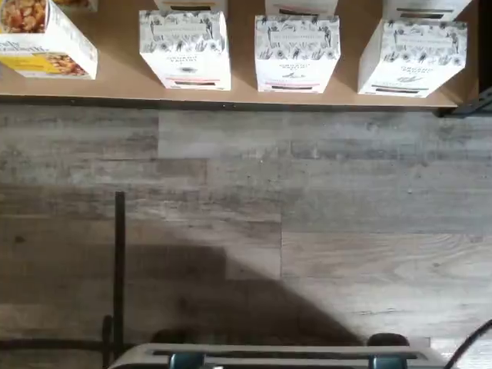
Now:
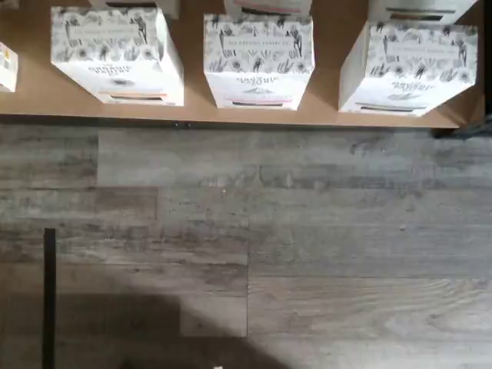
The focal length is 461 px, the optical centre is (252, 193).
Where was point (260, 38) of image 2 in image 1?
[298, 33]
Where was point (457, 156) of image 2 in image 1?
[457, 132]
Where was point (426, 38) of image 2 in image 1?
[427, 32]
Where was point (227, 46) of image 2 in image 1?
[273, 39]
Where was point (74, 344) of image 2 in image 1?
[139, 286]
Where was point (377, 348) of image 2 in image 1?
[388, 291]
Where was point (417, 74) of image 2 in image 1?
[420, 59]
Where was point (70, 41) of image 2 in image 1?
[154, 36]
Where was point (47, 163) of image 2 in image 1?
[117, 138]
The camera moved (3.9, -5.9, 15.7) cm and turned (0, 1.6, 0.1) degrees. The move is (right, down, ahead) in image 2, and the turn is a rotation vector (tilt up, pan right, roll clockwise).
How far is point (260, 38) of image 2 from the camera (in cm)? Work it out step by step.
In image 1: (298, 33)
Lens distortion: small
With the camera's turn undone = (298, 33) rotated by (0, -1.6, -0.1) degrees = (285, 33)
Shift in x = 285 - 260 = 25 px
Pixels from centre = 285 - 252 = 33 px
Depth = (focal length * move right - pixels from centre * move ahead) / shift = (461 * 3.9 - 33 * 15.7) / 25 = (1797.9 - 518.1) / 25 = 1279.8 / 25 = 51.2 cm
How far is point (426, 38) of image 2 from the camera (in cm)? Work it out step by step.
In image 1: (427, 32)
Lens distortion: small
With the camera's turn undone = (427, 32) rotated by (0, -1.6, -0.1) degrees = (412, 33)
Shift in x = 412 - 426 = -14 px
Pixels from centre = 412 - 252 = 160 px
Depth = (focal length * move right - pixels from centre * move ahead) / shift = (461 * 3.9 - 160 * 15.7) / (-14) = (1797.9 - 2512) / (-14) = -714.1 / (-14) = 51.0 cm
